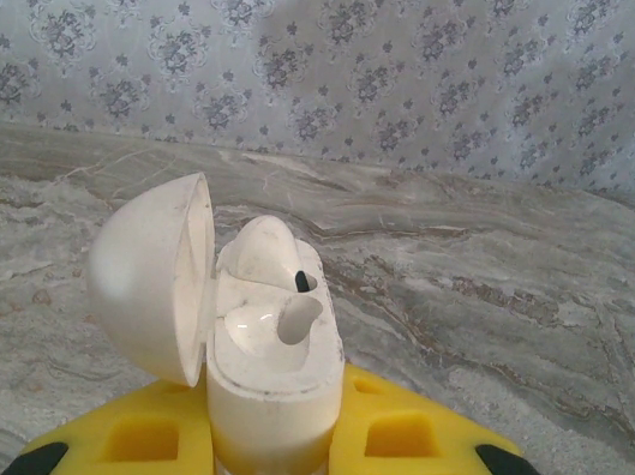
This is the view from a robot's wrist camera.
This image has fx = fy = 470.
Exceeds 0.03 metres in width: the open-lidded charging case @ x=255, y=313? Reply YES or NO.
YES
